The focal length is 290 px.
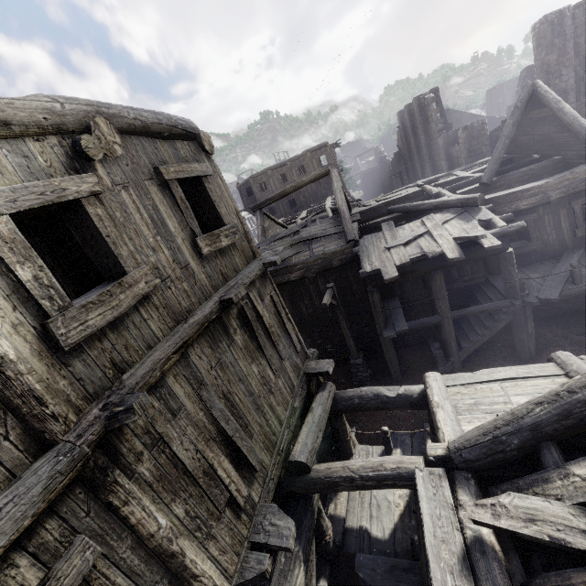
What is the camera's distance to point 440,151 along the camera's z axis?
24859 mm

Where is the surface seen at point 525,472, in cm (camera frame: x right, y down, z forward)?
(284, 220, 358)

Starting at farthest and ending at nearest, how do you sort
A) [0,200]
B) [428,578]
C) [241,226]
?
[241,226] > [428,578] > [0,200]

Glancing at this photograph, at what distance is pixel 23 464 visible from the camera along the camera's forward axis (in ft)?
7.39

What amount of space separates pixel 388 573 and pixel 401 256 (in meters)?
8.35

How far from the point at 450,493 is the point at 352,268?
10.2 meters

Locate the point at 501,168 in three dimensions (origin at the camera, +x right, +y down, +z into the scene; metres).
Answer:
(10.17, -6.06, 14.30)

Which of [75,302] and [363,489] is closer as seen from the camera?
[75,302]

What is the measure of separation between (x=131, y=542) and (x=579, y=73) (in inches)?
1110

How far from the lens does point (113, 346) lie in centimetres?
307

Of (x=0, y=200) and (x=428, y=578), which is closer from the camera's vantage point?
(x=0, y=200)

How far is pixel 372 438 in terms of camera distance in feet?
33.8

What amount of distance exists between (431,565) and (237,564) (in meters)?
2.30

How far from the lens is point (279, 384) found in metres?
5.80

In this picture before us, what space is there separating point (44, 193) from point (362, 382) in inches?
491

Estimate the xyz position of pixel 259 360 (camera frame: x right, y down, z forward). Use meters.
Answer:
(-0.61, 1.23, 5.36)

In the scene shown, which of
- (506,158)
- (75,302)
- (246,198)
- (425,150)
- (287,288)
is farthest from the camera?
(246,198)

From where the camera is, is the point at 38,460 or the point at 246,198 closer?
the point at 38,460

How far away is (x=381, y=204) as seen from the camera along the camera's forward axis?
17891mm

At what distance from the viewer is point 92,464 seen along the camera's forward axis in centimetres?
257

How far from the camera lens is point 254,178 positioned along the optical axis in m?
31.4

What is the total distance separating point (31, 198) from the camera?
2688mm

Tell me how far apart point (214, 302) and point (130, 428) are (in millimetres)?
2024
